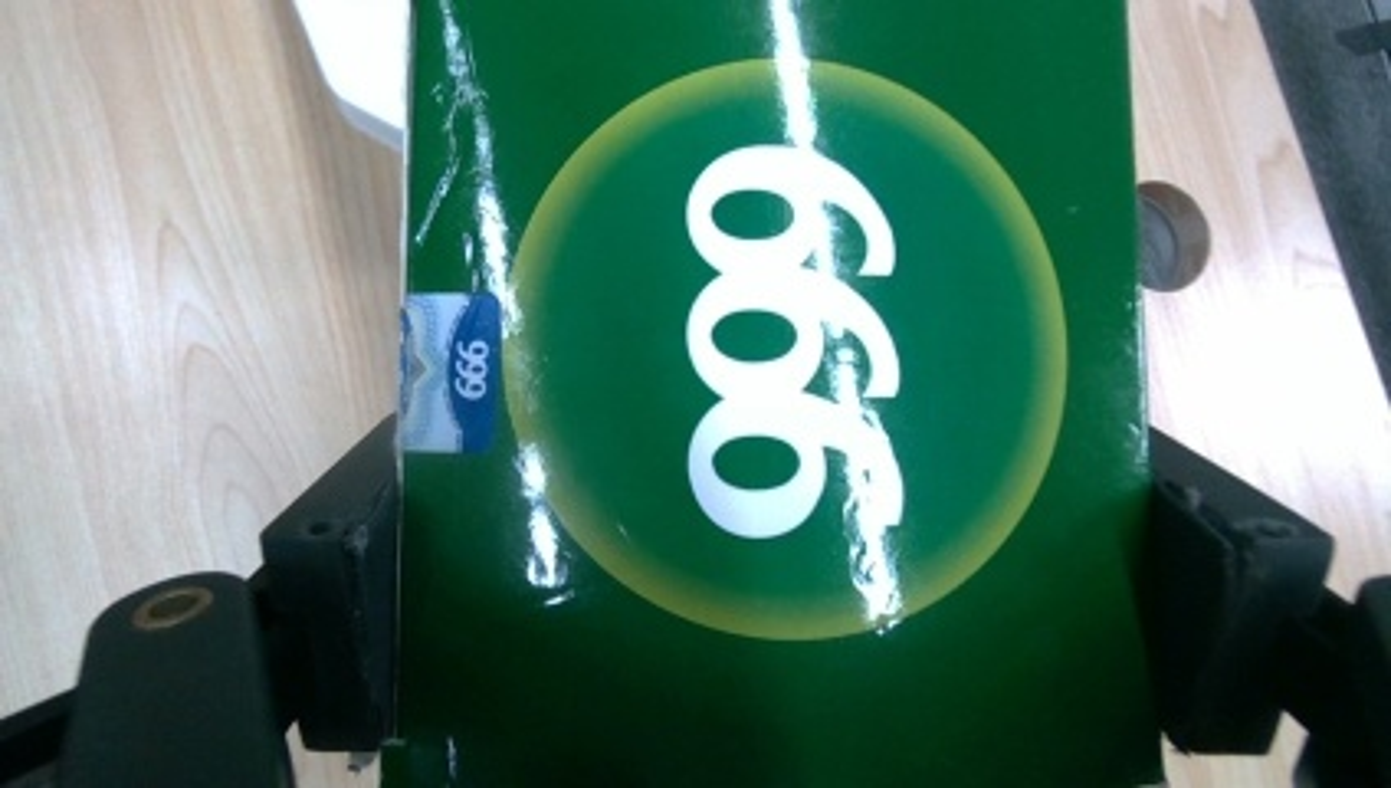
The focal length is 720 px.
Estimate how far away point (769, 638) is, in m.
0.072
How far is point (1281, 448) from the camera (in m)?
0.310
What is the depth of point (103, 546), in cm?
24.2
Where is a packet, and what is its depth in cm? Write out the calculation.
Location: (775, 471)
Edges: (401, 394), (1140, 394)
Apparent span = 1140 − 401 = 739 px
Real span ≈ 7.7 cm
Depth = focal length × real span / apparent span = 720 × 7.7 / 739 = 7.5 cm
